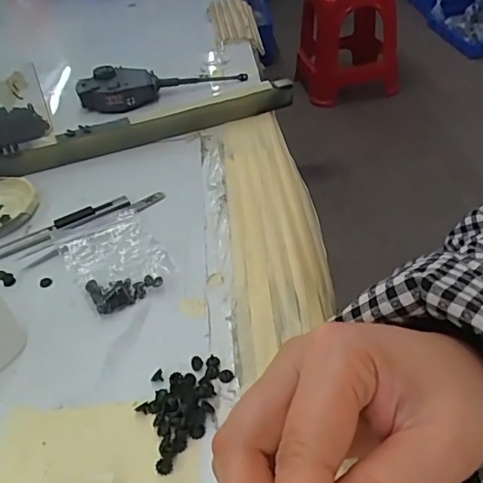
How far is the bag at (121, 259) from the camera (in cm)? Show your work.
Opposite edges: (80, 226), (132, 305)
Real size ≈ 6.8 cm
Size in the image = √((132 − 80)² + (305 − 226)²) = 95 px
Focal length ≈ 510 px
Distance = focal length × real size ÷ size in the image = 510 × 6.8 ÷ 95 = 36.5 cm
